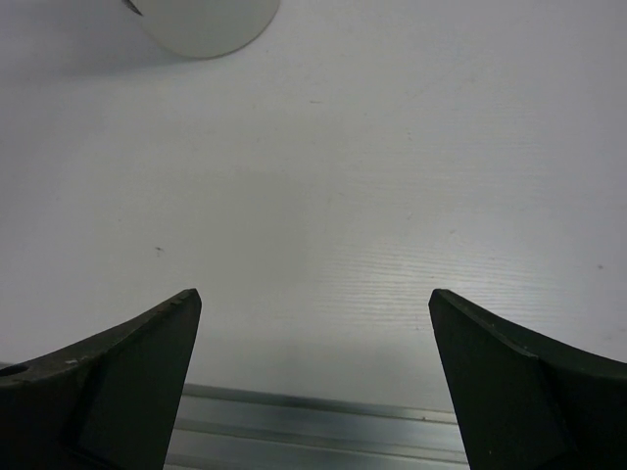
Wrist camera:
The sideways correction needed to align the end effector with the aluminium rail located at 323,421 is 0.7 centimetres to the right.
